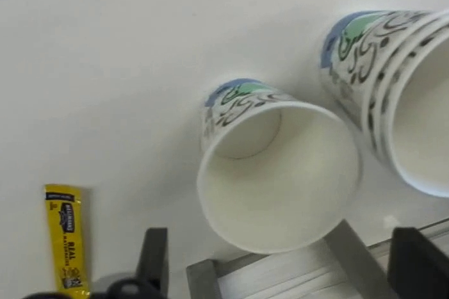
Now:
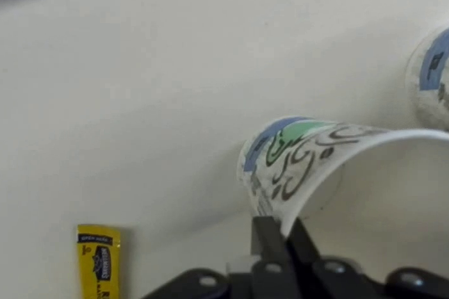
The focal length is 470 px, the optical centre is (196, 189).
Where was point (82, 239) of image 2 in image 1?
[49, 197]
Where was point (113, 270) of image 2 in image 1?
[76, 223]
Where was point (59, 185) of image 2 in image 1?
[28, 151]
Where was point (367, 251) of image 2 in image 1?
[277, 201]
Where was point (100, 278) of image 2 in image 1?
[65, 230]
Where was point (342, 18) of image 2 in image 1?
[256, 9]
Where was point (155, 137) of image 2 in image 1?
[106, 110]
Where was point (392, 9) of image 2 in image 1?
[297, 2]
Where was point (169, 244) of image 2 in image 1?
[123, 201]
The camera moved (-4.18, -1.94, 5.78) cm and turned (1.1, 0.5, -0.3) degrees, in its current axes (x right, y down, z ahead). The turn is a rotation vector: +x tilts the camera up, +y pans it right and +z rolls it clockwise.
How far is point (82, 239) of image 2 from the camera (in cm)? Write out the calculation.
Match in image 1: (49, 197)
Lens distortion: small
With the camera's turn undone = (49, 197) rotated by (-1.1, -0.5, 0.3) degrees = (44, 205)
Shift in x = 44 - 82 = -38 px
Pixels from centre = 44 - 196 = -152 px
Depth = (focal length * move right - pixels from centre * move ahead) / shift = (470 * (-4.18) - (-152) * 5.78) / (-38) = (-1964.6 - (-878.56)) / (-38) = -1086.04 / (-38) = 28.6 cm
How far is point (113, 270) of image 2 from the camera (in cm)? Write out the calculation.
Match in image 1: (76, 223)
Lens distortion: small
With the camera's turn undone = (76, 223) rotated by (-1.1, -0.5, 0.3) degrees = (71, 232)
Shift in x = 71 - 113 = -42 px
Pixels from centre = 71 - 196 = -125 px
Depth = (focal length * move right - pixels from centre * move ahead) / shift = (470 * (-4.18) - (-125) * 5.78) / (-42) = (-1964.6 - (-722.5)) / (-42) = -1242.1 / (-42) = 29.6 cm
